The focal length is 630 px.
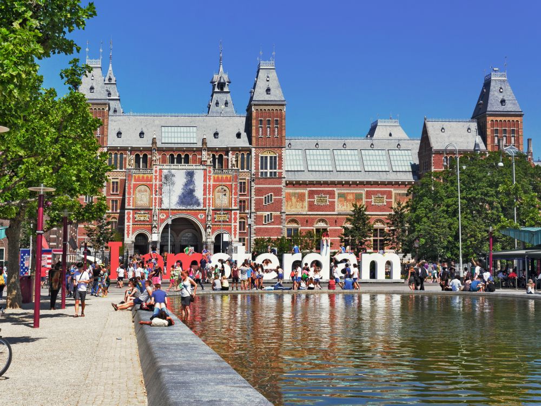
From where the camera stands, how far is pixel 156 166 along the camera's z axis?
71.9 m

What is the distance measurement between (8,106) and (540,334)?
12.4m

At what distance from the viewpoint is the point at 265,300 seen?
85.6ft

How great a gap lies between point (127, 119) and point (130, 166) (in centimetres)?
784

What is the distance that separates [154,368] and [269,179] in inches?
2654

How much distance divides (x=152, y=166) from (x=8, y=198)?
183 ft

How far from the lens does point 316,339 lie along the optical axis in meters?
13.5

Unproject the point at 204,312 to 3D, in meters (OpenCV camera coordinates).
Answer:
(-2.08, 3.47, 20.05)

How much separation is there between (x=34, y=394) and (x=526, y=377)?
697 cm

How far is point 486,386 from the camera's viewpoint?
8.91 m

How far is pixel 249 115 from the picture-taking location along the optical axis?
7875 cm

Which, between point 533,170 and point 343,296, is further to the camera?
point 533,170

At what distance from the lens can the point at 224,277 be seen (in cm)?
3155

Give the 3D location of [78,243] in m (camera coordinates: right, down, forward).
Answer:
(-21.83, 4.56, 72.12)

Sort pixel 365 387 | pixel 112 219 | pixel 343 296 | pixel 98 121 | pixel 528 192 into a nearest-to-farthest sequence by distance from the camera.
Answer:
pixel 365 387, pixel 98 121, pixel 343 296, pixel 528 192, pixel 112 219

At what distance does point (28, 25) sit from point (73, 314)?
9.64 metres

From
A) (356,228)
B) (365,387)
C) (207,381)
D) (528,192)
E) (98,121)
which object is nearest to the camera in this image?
(207,381)

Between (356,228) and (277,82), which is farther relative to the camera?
(277,82)

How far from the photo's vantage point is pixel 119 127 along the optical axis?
254 ft

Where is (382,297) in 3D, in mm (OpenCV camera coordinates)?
(5007, 4199, 28266)

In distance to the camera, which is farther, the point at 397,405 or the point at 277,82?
the point at 277,82

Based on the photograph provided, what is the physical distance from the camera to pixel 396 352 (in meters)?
11.7

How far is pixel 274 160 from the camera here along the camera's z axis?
75375mm
